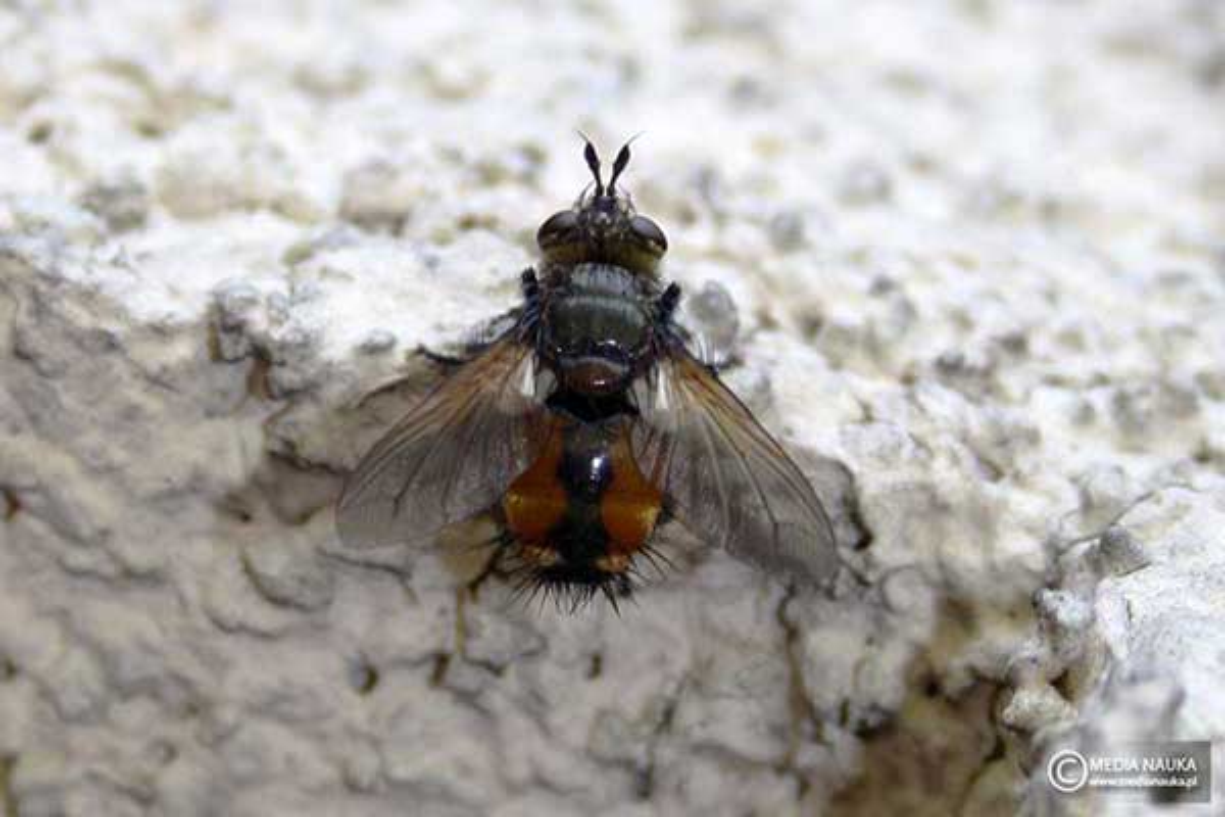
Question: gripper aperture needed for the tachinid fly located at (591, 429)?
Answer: 1.2 centimetres

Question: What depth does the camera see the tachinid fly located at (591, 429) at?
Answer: 6.1 centimetres

